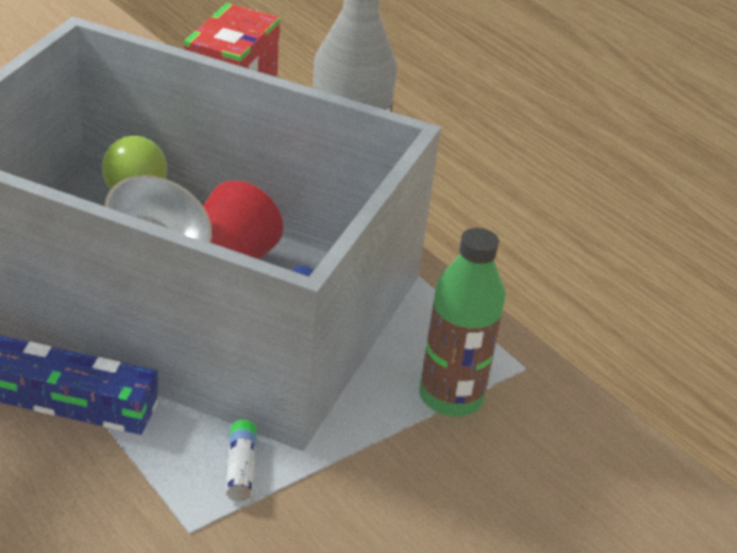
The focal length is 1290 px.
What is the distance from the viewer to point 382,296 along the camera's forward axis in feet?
3.716

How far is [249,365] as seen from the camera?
1017 mm

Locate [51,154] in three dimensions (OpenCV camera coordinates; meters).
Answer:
(-0.310, -0.120, 1.250)

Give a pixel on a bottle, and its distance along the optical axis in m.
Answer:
(464, 327), 1.035 m

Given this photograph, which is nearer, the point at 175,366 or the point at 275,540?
the point at 275,540

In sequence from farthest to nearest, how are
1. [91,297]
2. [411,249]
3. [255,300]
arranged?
[411,249]
[91,297]
[255,300]

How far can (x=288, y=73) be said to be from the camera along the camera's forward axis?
282.8cm

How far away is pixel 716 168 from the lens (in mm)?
2679

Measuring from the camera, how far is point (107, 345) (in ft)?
3.519

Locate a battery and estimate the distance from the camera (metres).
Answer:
(241, 461), 1.006 metres

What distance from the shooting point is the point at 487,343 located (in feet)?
3.453

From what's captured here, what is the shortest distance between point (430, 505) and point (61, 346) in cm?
34.5

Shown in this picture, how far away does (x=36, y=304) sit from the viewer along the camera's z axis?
1080 mm

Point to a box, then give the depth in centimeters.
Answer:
(36, 377), 103.2 centimeters

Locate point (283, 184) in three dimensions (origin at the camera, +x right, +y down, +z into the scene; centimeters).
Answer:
(-8.2, -8.8, 122.8)

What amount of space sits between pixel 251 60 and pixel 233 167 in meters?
0.105

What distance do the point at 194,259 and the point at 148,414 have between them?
156mm

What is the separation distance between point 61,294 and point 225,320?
157 millimetres

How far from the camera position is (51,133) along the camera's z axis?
1.238m
